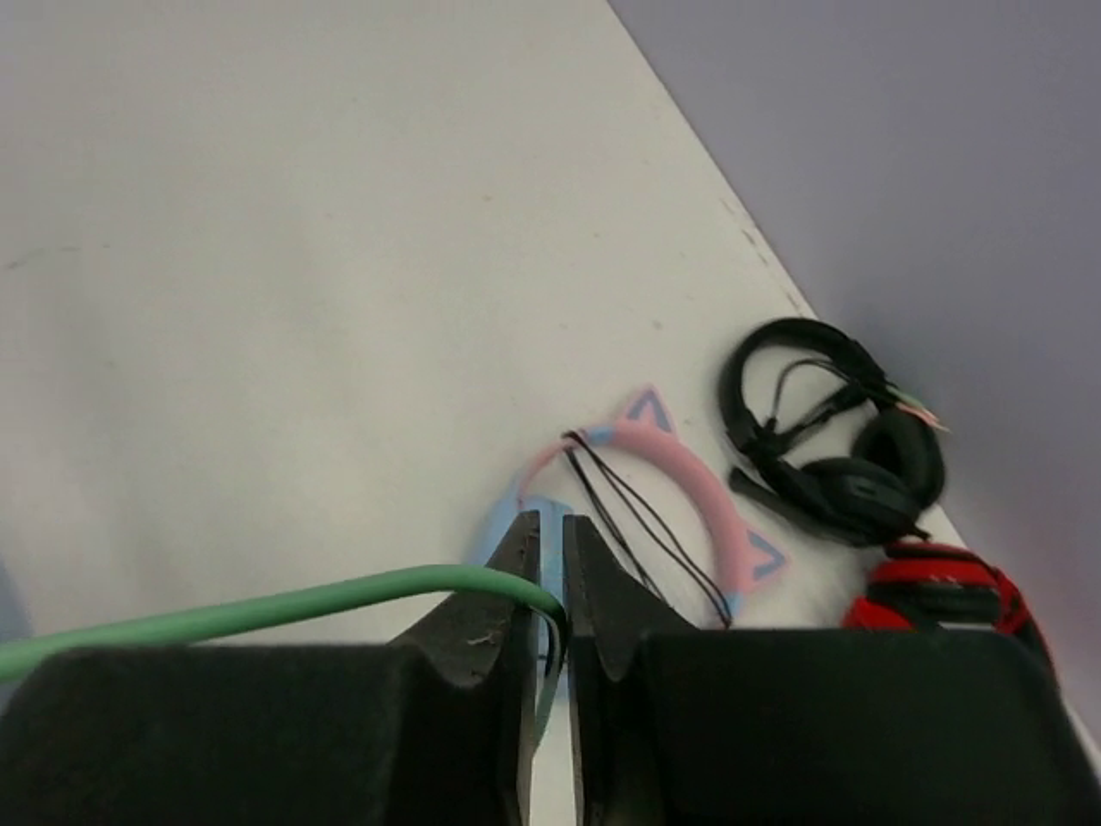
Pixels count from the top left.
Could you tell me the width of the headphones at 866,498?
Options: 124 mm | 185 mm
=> 185 mm
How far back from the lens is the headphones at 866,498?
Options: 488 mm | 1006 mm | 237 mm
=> 488 mm
